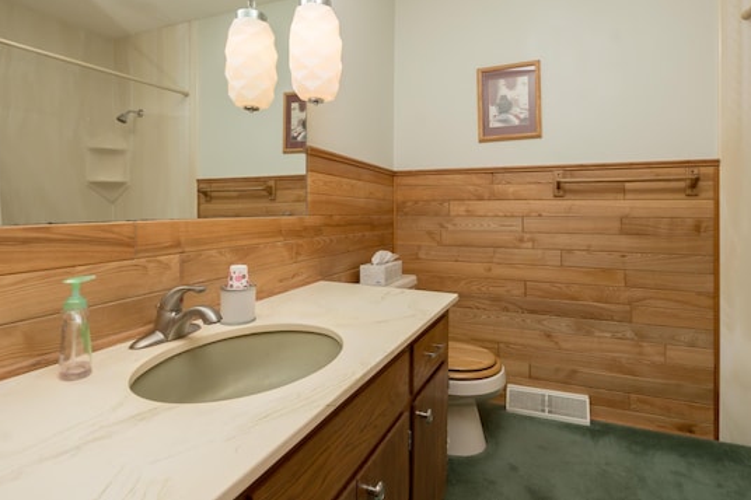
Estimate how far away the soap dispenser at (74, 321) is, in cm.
70.0
